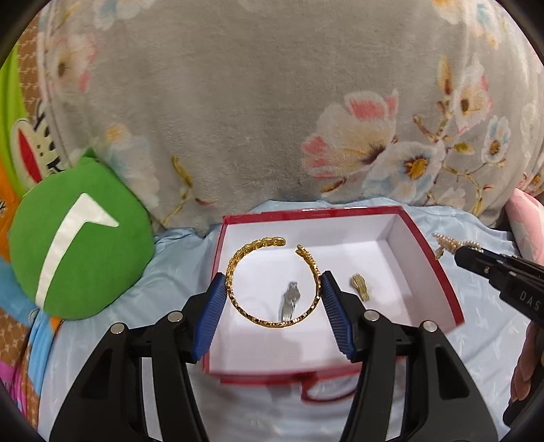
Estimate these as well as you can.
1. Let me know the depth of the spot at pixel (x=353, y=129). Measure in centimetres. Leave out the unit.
30.9
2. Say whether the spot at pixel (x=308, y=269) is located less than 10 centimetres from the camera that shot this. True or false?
false
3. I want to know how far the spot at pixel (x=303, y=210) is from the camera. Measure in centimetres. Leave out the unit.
34.1
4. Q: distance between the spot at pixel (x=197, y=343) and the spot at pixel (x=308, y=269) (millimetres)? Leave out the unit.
311
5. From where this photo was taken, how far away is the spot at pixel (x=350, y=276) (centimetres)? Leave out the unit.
34.0
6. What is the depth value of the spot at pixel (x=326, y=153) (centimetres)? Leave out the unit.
34.6
